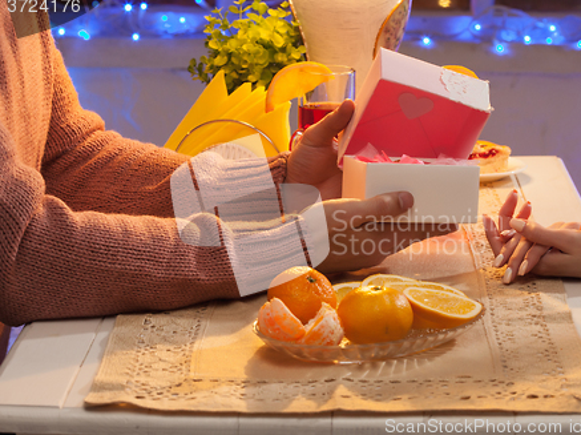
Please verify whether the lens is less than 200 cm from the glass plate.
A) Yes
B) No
A
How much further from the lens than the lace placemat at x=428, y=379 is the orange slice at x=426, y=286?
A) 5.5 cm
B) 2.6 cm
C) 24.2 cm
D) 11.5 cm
D
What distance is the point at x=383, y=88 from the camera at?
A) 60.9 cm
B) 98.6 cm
B
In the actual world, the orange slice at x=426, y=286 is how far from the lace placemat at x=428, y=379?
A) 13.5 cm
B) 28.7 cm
A
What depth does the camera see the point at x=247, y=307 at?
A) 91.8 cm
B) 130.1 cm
A
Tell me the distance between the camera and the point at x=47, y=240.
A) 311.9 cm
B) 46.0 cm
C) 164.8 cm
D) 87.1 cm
D
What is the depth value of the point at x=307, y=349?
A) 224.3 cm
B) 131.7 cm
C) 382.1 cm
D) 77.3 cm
D
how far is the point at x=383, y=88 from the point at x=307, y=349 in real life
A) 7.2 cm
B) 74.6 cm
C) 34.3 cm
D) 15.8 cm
C
